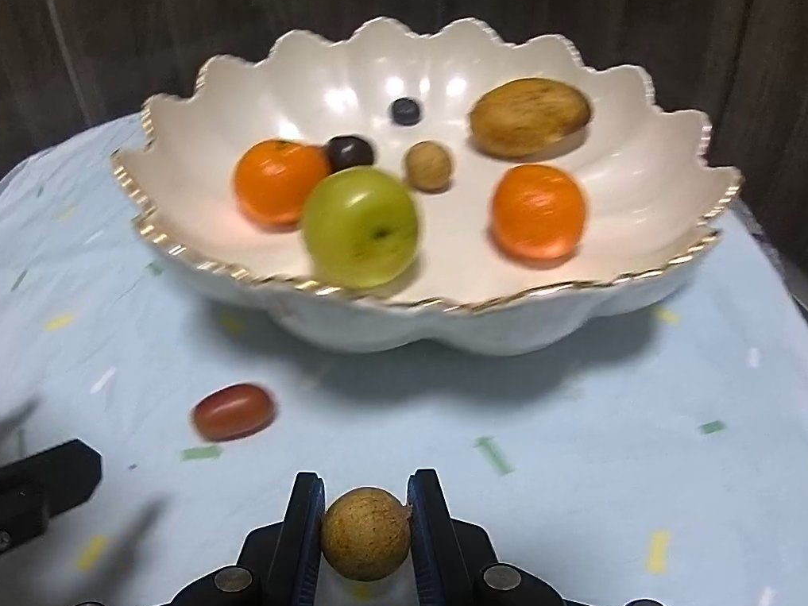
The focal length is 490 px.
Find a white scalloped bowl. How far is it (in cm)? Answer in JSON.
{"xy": [635, 295], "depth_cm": 13.8}
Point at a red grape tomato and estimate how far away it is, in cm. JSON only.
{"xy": [234, 412], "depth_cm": 16.6}
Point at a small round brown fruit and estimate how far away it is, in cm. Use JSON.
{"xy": [365, 534], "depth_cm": 10.1}
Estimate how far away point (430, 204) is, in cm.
24.1
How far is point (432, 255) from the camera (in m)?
0.216
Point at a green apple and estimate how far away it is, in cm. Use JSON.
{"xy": [361, 225], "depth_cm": 17.5}
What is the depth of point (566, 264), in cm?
20.4
